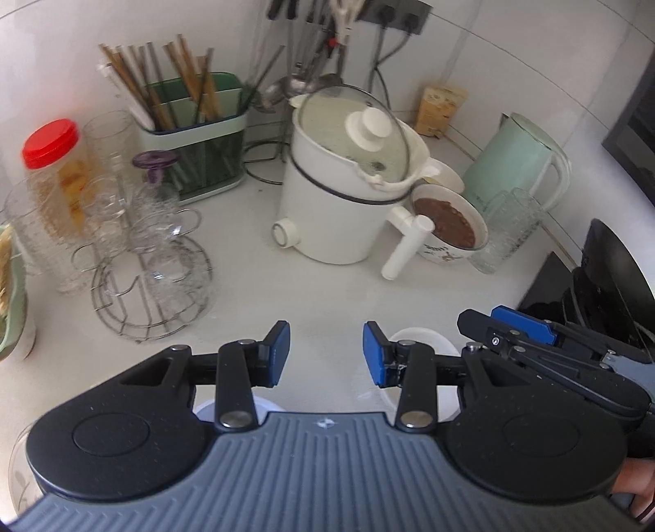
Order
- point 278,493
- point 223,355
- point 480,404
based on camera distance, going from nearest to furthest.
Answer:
point 278,493
point 480,404
point 223,355

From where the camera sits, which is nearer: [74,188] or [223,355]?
[223,355]

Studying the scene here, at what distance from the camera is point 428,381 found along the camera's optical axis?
0.076m

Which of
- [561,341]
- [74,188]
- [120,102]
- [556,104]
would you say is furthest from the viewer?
[556,104]

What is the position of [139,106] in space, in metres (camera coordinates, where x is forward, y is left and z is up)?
(0.282, 0.224, 0.180)

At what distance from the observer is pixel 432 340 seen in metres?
0.354

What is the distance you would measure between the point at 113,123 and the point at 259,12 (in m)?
0.276

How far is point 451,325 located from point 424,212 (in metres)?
0.192

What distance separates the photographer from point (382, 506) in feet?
0.121

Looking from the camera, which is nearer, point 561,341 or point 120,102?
point 561,341

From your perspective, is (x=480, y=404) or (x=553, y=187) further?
(x=553, y=187)

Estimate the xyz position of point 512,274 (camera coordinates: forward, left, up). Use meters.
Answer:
(0.541, -0.375, -0.035)

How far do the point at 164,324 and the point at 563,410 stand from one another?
37.1cm

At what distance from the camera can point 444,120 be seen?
79.2 centimetres

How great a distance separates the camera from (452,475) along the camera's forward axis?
0.137ft

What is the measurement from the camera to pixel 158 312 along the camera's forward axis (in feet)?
1.073

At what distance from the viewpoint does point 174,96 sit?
32.3cm

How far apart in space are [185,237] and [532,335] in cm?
42.3

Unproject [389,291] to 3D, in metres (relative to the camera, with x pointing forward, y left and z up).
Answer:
(0.436, -0.091, -0.050)

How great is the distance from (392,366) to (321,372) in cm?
25.3

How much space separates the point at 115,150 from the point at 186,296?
21.1 centimetres

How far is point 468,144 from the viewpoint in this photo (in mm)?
818

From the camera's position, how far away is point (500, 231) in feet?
1.520
